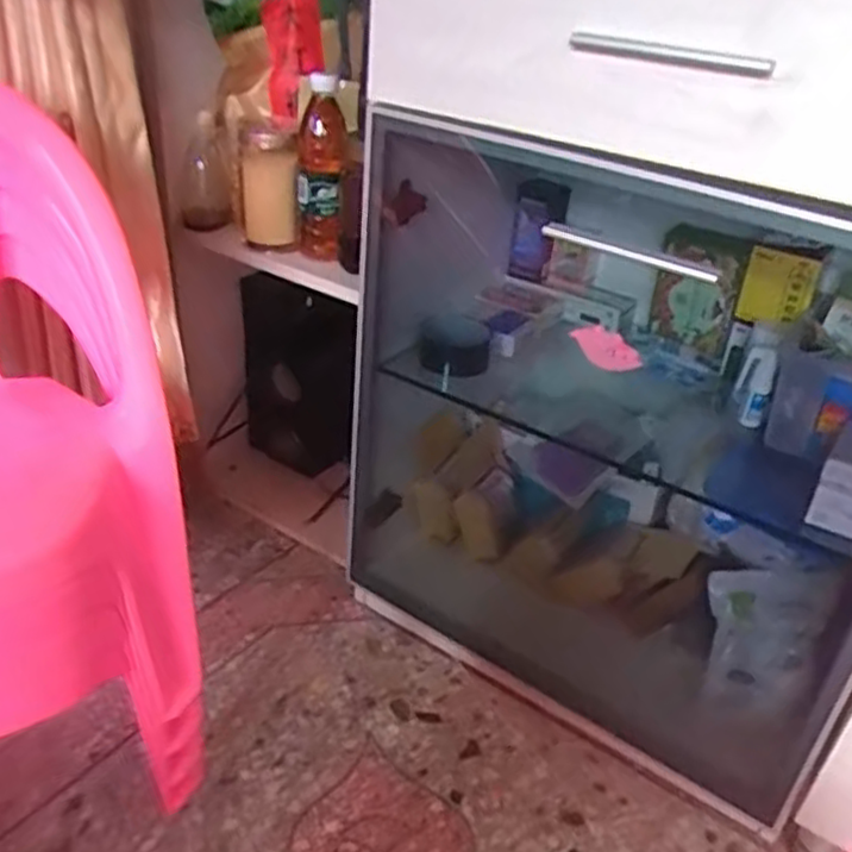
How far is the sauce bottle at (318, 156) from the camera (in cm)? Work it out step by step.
Edge pixels: (324, 73), (318, 260)
Physical size ~ 22.6 cm
Apparent size = sqrt((324 - 318)**2 + (260 - 73)**2) = 187 px
Focal length ~ 820 px
Distance from the camera = focal length * physical size / apparent size = 820 * 22.6 / 187 = 99.1 cm
